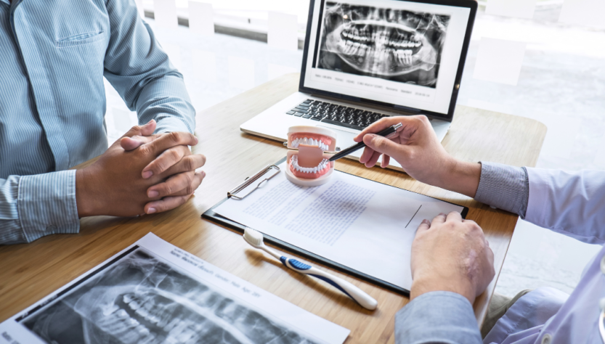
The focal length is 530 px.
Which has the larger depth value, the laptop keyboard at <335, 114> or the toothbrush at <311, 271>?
laptop keyboard
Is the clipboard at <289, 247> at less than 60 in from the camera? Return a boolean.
true
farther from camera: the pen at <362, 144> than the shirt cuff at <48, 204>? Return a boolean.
true
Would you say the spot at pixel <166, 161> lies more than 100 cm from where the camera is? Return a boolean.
false
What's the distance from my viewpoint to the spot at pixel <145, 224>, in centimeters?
69.6
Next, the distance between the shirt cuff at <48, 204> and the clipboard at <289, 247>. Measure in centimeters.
30.9
